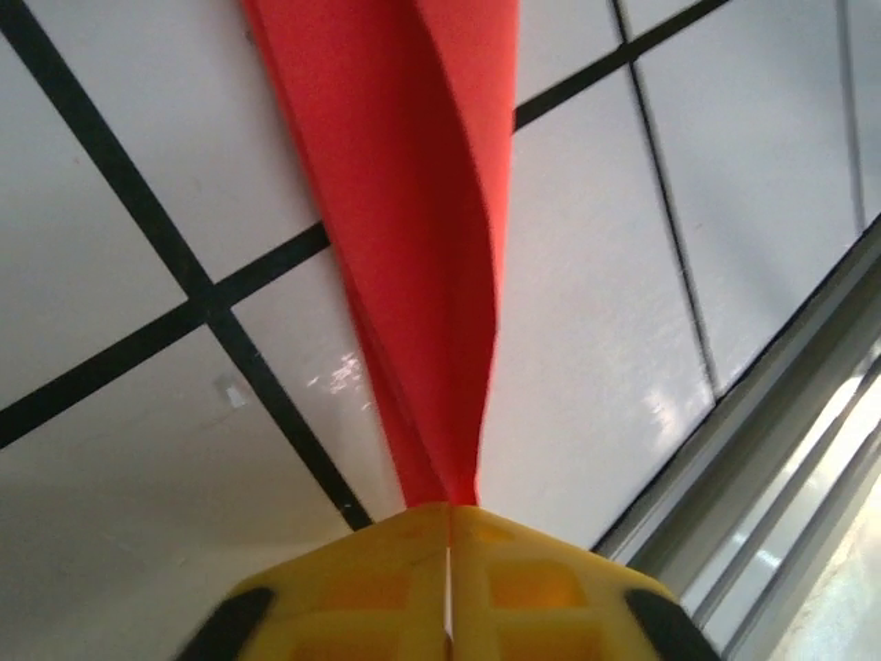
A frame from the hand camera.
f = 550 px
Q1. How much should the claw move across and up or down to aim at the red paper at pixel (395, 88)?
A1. left by 8 mm; up by 69 mm

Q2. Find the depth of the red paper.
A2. approximately 86 mm

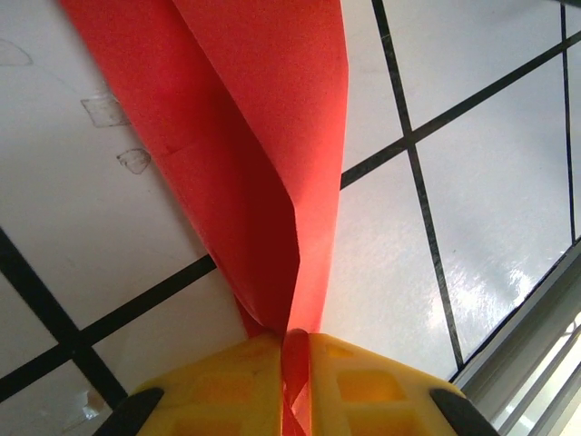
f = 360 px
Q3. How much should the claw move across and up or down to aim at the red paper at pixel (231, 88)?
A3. left by 14 mm; up by 64 mm

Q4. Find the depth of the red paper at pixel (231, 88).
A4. approximately 75 mm

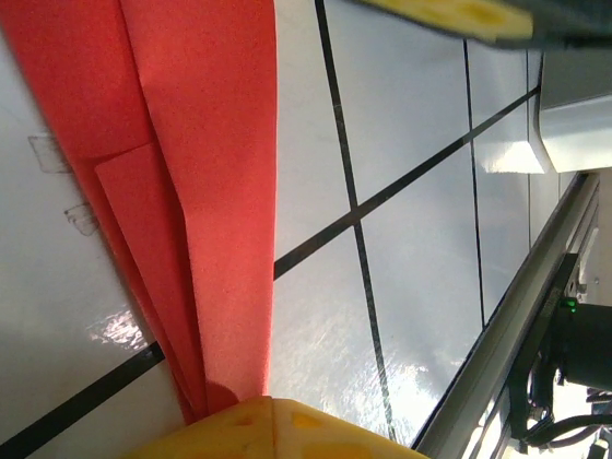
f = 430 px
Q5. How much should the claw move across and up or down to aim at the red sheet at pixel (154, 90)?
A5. left by 19 mm; up by 67 mm

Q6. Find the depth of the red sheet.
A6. approximately 71 mm

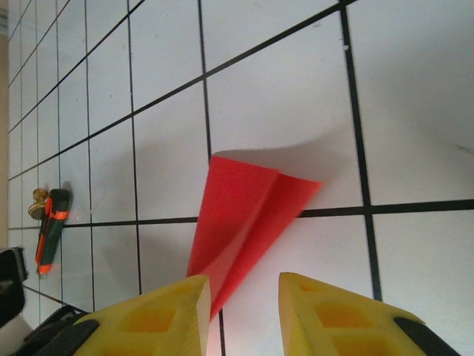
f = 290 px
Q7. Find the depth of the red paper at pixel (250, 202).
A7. approximately 172 mm

